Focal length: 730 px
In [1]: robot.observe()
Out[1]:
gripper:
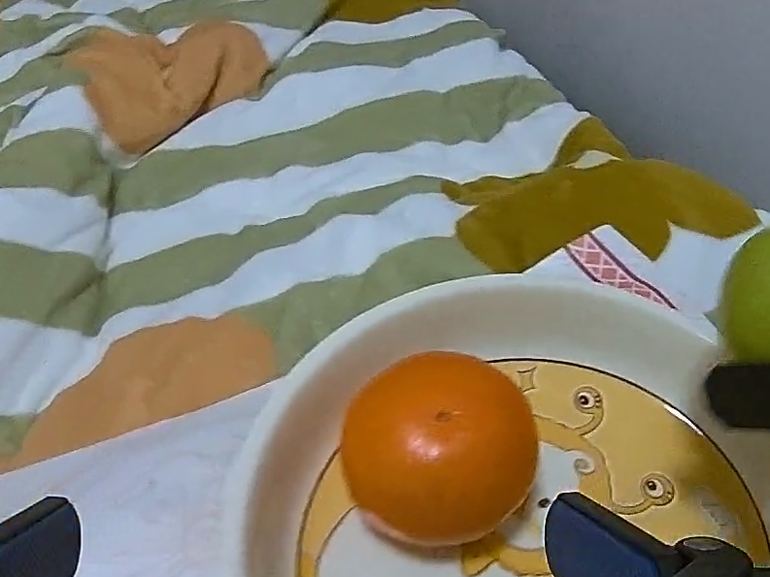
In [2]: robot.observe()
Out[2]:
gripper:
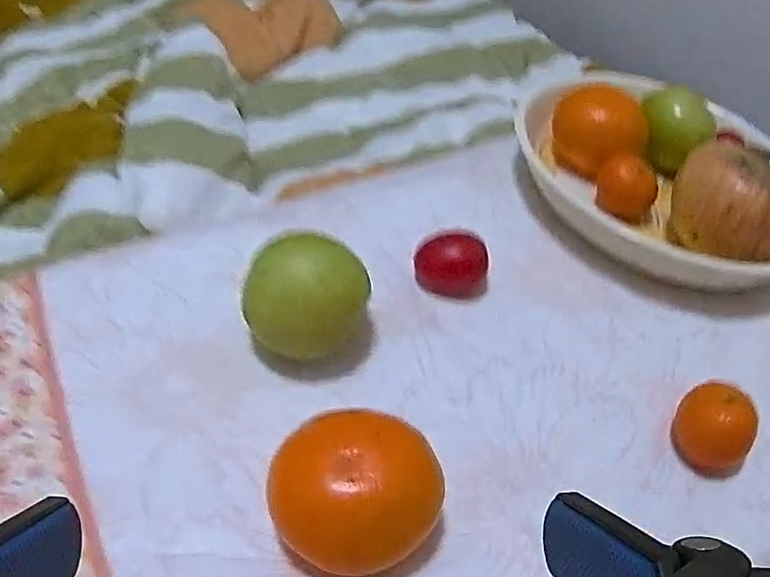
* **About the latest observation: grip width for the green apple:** 5.3 cm
